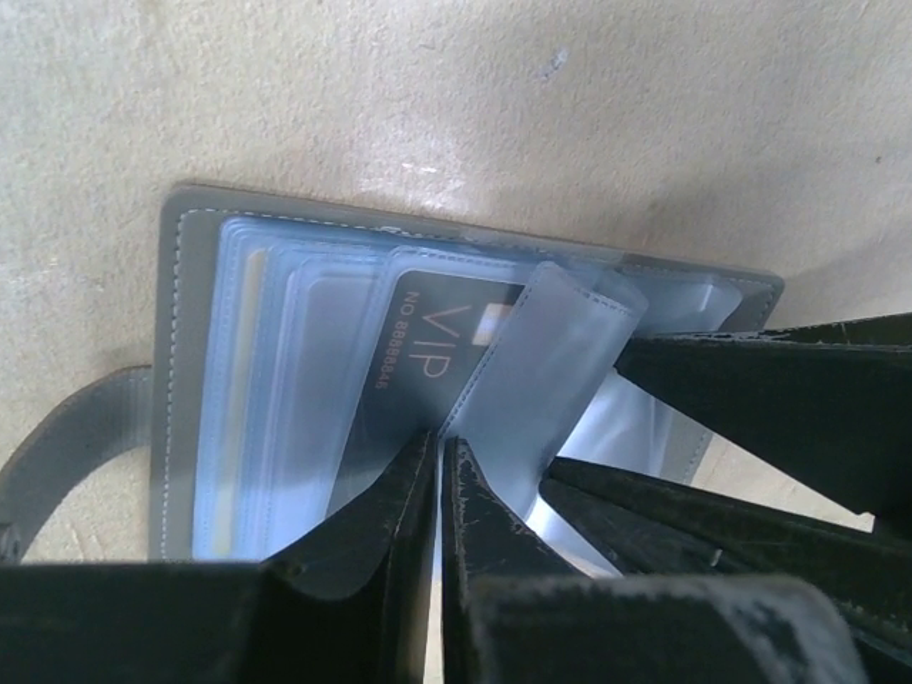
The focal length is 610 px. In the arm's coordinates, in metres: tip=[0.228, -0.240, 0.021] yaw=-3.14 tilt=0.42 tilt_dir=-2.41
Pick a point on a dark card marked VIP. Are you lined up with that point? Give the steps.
Dark card marked VIP: pixel (408, 356)
Spot straight below the gripper: (424, 412)
Offset right in the picture: about -0.005 m
Offset up in the picture: about 0.023 m
Picture right, in the arm's axes = (cos(yaw), sin(yaw)) = (cos(-3.14), sin(-3.14)) = (-1.000, -0.002)
Picture up, in the arm's axes = (-sin(yaw), cos(yaw)) = (0.002, -1.000)
Move = offset right * picture right + offset up * picture up = -0.005 * (-1.000, -0.002) + 0.023 * (0.002, -1.000) = (0.005, -0.023) m
Target = tip + move = (0.228, -0.240) + (0.005, -0.023) = (0.233, -0.263) m
Distance to move = sqrt(0.005^2 + (-0.023)^2) = 0.024 m
Lined up (within 0.02 m)? 0.024 >= 0.02, so no
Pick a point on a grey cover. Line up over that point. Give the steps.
Grey cover: pixel (178, 356)
Spot straight below the gripper: (424, 412)
Offset right in the picture: about -0.053 m
Offset up in the picture: about 0.029 m
Picture right, in the arm's axes = (cos(yaw), sin(yaw)) = (cos(-3.14), sin(-3.14)) = (-1.000, -0.002)
Picture up, in the arm's axes = (-sin(yaw), cos(yaw)) = (0.002, -1.000)
Move = offset right * picture right + offset up * picture up = -0.053 * (-1.000, -0.002) + 0.029 * (0.002, -1.000) = (0.053, -0.029) m
Target = tip + move = (0.228, -0.240) + (0.053, -0.029) = (0.281, -0.269) m
Distance to move = sqrt(0.053^2 + (-0.029)^2) = 0.060 m
Lined up before moving (within 0.02 m)? 0.060 >= 0.02, so no
